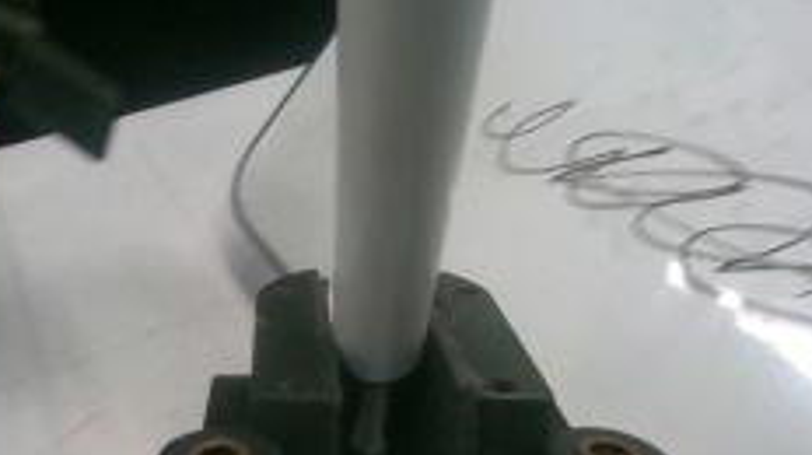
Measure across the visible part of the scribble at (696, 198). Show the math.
Real span ≈ 3.2 cm
Edges: (675, 264), (713, 150)
Span in pixels = √((713 - 675)² + (264 - 150)²) = 120 px
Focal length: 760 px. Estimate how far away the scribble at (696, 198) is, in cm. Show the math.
Depth = focal length × real span / span in pixels = 760 × 3.2 / 120 = 20.3 cm
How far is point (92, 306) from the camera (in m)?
0.360
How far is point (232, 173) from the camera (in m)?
0.446
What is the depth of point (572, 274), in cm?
21.3
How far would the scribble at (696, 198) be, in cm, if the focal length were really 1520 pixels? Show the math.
Depth = focal length × real span / span in pixels = 1520 × 3.2 / 120 = 40.5 cm
